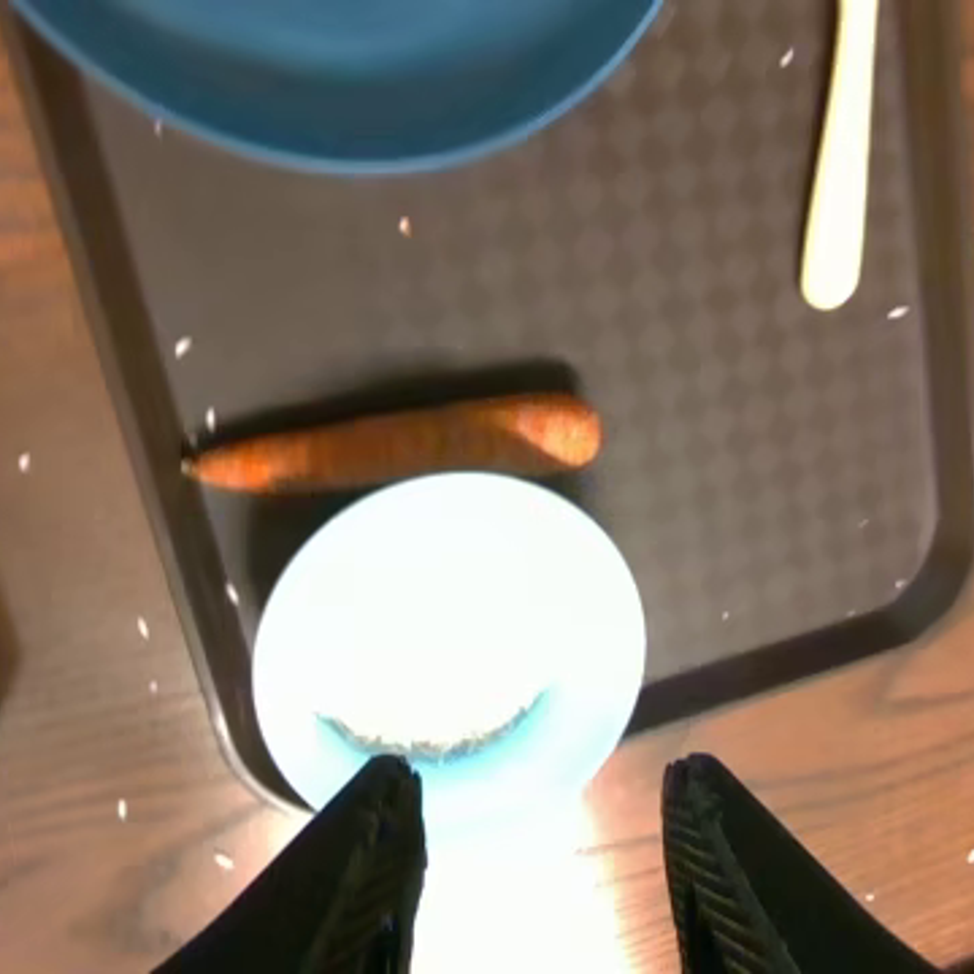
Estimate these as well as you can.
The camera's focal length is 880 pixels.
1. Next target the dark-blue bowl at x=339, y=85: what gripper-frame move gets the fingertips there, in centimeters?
5.8 cm to the left, 6.5 cm up and 21.6 cm forward in the gripper frame.
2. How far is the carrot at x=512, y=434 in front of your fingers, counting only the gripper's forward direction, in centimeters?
About 18.8 cm along the axis.
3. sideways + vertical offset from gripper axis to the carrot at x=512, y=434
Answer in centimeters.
The alignment correction needed for the carrot at x=512, y=434 in the end effector's frame is 0.6 cm to the left and 3.5 cm down.
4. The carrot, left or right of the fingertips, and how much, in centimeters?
Best guess: 0.6 cm to the left.
